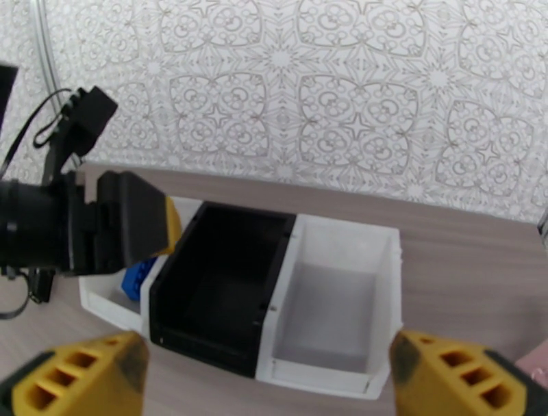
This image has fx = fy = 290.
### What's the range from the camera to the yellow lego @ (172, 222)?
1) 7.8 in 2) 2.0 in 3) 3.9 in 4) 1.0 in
1) 7.8 in

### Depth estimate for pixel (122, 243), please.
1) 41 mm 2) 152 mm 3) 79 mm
2) 152 mm

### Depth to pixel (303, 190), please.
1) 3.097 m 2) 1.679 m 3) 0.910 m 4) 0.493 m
4) 0.493 m

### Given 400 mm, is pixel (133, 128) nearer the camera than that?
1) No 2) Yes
1) No

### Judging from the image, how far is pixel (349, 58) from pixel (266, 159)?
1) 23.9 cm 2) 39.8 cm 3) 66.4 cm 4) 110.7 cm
1) 23.9 cm

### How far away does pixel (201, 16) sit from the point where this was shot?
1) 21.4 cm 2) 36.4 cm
2) 36.4 cm

